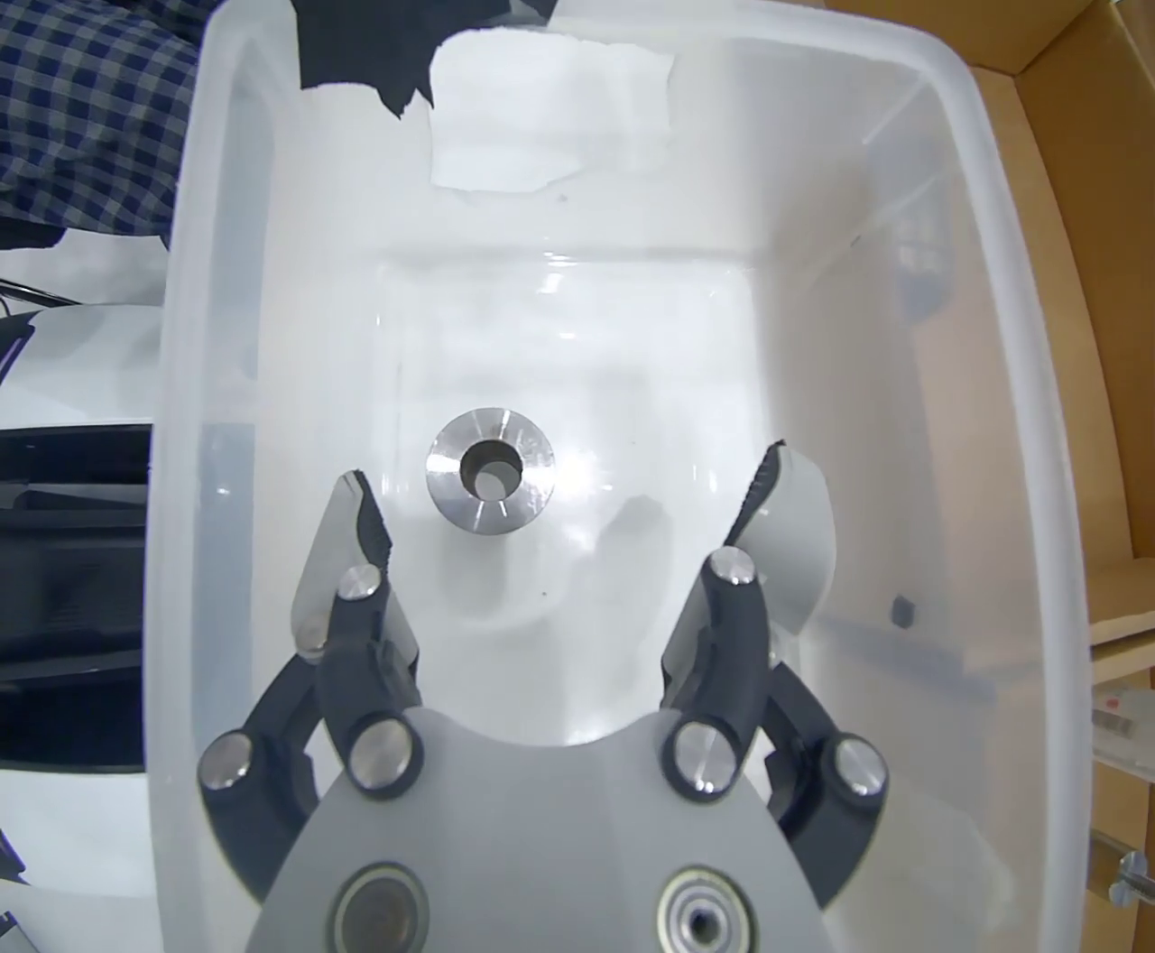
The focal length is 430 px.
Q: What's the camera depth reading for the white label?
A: 12.5 centimeters.
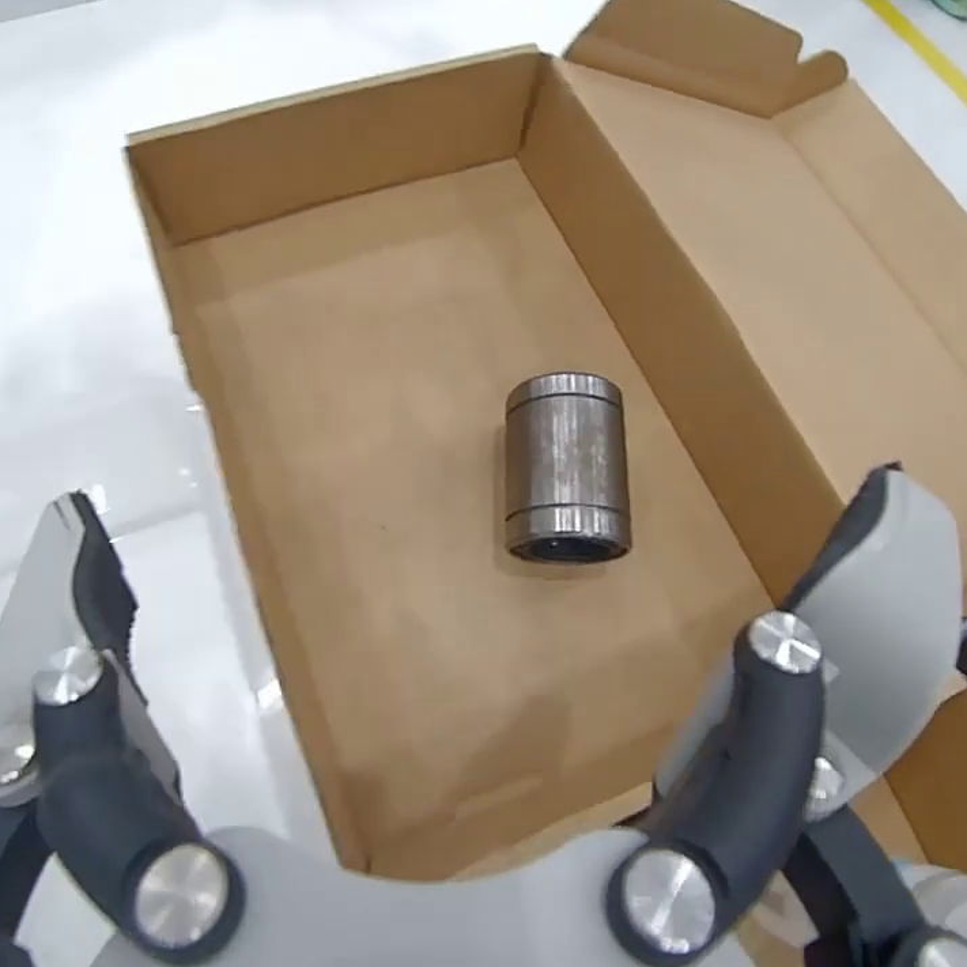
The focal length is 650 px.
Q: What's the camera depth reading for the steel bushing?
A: 25.3 centimeters.
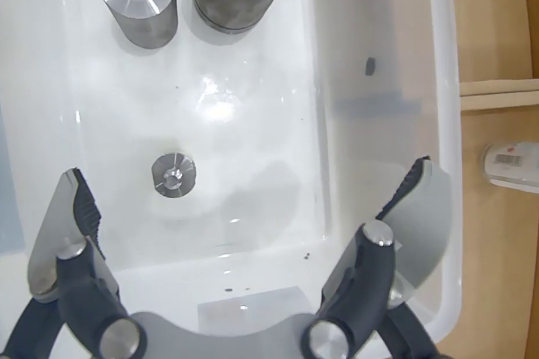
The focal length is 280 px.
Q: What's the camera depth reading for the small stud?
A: 14.9 centimeters.
